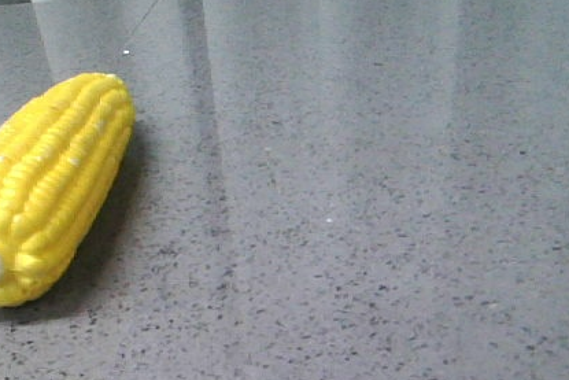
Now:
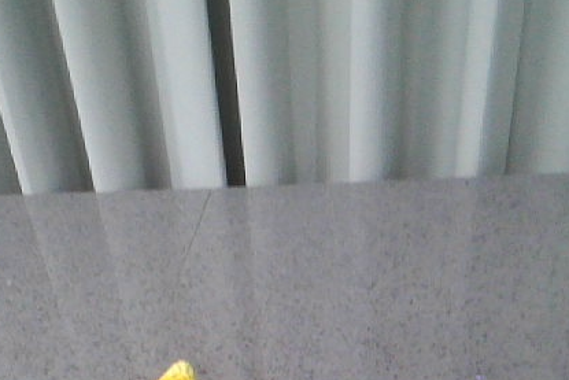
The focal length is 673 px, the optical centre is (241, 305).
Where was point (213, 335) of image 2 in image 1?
[155, 85]
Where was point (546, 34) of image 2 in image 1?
out of view
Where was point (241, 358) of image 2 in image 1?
[188, 99]
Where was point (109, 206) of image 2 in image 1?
[45, 11]
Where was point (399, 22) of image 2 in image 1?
out of view
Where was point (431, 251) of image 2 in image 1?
[411, 15]
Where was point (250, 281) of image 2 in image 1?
[202, 48]
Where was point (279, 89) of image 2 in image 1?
out of view
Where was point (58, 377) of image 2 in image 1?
out of view
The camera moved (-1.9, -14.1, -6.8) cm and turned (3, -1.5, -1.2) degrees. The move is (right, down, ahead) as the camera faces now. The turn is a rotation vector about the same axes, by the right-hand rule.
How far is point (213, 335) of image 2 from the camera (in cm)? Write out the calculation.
Same point in image 1: (155, 85)
Lens distortion: small
With the camera's turn undone = (155, 85) rotated by (-3, 1.5, 1.2) degrees = (178, 122)
Parallax in y = 122 - 335 = -213 px
Pixels from centre = 122 - 305 = -183 px
Depth = (focal length * move down - pixels from centre * move ahead) / parallax = (673 * (-14.1) - (-183) * (-6.8)) / (-213) = (-9489.3 - 1244.4) / (-213) = -10733.7 / (-213) = 50.4 cm
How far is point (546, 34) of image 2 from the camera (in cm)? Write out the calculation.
Same point in image 1: out of view, so can't triangulate
Depth: about 65.4 cm
